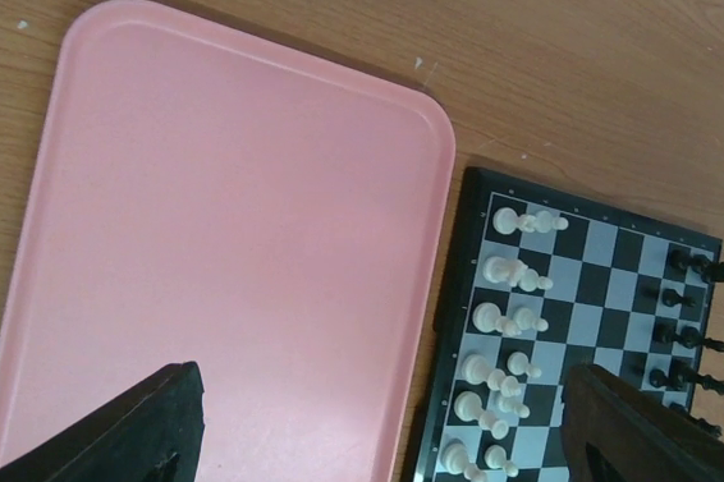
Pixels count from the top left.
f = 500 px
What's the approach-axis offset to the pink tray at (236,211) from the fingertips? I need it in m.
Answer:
Approximately 0.18 m.
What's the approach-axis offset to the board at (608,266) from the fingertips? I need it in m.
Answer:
Approximately 0.26 m.
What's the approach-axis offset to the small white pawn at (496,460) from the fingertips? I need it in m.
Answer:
Approximately 0.17 m.
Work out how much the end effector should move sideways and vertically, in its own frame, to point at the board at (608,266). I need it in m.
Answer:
You'd move 0.18 m right and 0.13 m down.
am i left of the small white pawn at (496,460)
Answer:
Yep
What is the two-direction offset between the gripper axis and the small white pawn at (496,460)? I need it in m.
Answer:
Move 0.08 m right and 0.23 m down.
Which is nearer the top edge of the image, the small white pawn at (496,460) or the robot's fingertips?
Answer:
The robot's fingertips are closer to the top edge than the small white pawn at (496,460).
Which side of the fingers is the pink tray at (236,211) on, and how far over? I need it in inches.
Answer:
I'd say 3 in left.
